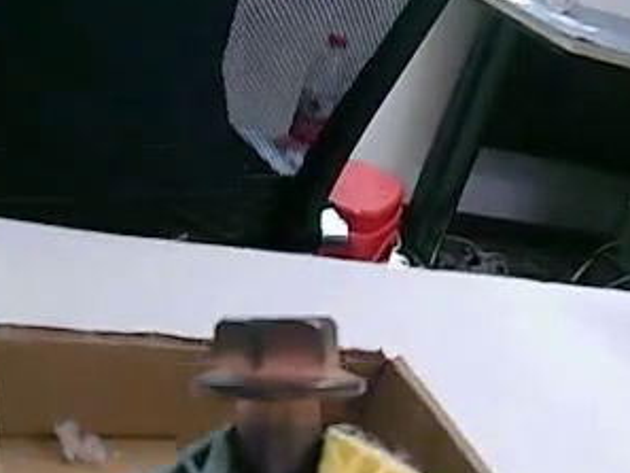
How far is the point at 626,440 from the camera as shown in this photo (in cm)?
48.4

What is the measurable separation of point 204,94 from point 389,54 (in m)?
0.151

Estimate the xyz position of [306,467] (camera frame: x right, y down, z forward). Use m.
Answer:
(-0.001, 0.030, 0.124)

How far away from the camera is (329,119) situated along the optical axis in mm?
783

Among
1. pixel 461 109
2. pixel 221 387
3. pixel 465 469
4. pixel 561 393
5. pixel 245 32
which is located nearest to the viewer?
pixel 221 387

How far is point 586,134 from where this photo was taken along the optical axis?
244.4 centimetres

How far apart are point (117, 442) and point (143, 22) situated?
16.08 inches

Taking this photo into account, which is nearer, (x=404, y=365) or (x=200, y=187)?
(x=404, y=365)

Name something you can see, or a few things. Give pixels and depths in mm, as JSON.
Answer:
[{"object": "copper bolt", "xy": [274, 391], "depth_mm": 126}]

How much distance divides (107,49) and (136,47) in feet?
0.069

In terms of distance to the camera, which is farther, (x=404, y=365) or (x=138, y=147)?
(x=138, y=147)

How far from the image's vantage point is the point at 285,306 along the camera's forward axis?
20.64 inches

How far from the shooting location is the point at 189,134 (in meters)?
0.754

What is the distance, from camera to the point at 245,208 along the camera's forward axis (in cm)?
80.8

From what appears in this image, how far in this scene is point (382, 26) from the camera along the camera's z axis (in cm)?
75.0

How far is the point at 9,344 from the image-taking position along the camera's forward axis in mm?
326

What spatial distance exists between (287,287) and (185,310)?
75mm

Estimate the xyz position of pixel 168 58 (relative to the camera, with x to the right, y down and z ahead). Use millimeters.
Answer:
(-108, -131, 709)
